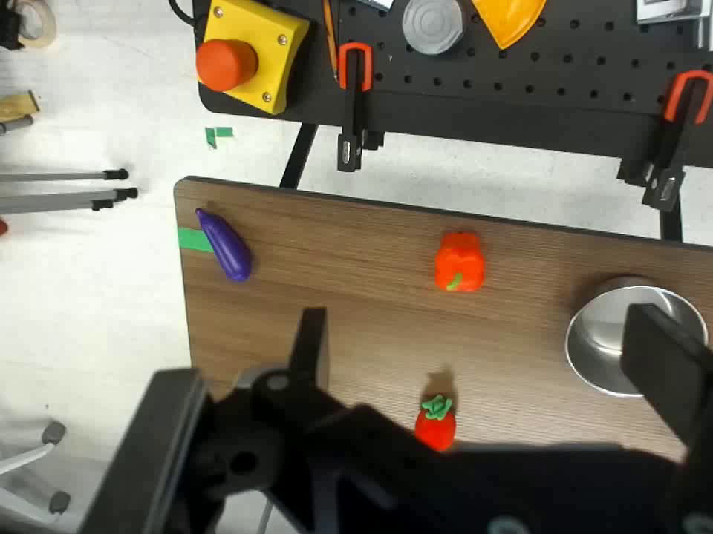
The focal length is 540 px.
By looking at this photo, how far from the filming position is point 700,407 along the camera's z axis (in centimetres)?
12.2

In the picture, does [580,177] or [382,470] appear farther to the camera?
[580,177]

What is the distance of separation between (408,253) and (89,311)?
149.4cm

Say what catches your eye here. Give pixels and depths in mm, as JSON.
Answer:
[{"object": "orange pepper", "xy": [459, 261], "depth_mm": 487}, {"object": "emergency stop", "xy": [254, 55], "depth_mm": 453}, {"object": "silver bowl", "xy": [581, 348], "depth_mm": 548}]

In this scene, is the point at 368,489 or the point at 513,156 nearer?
the point at 368,489

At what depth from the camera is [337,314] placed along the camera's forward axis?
2.031 feet

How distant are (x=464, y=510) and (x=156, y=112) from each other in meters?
1.442

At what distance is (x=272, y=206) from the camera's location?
0.577 meters

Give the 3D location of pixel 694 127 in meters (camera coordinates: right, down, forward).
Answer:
(0.281, -0.116, 0.440)

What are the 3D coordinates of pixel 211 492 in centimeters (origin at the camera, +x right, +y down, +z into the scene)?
(-2.9, 4.6, 11.2)

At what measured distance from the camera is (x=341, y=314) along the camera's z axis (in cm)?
61.8

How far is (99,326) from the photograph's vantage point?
1.768 meters

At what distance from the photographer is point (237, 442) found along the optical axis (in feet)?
0.363

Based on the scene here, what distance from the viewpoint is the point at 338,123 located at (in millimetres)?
518

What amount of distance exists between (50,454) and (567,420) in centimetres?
217.0

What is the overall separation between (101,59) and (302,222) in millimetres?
1039

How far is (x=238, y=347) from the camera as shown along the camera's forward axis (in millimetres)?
679
